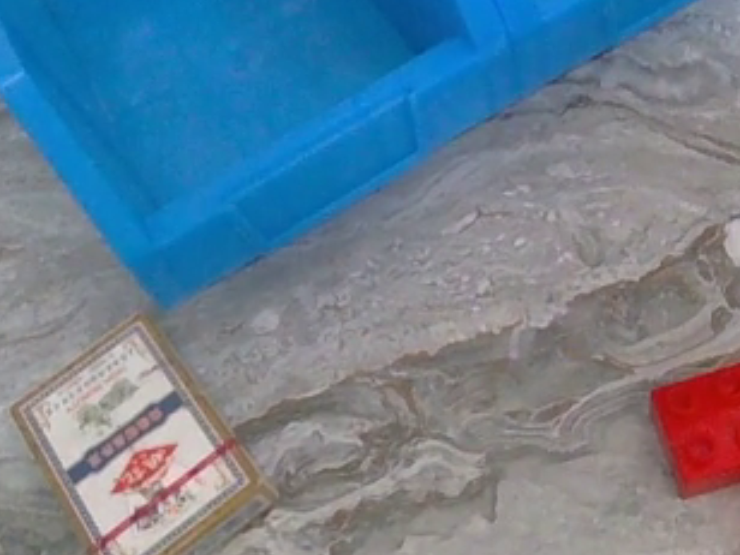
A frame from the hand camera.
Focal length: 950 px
Does the width of the small printed card fall short of 7.6 centimeters? Return JSON.
=> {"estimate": true}
left or right: which way must the small printed card shift to be centred horizontally in the frame? Return JSON.
=> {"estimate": "right"}
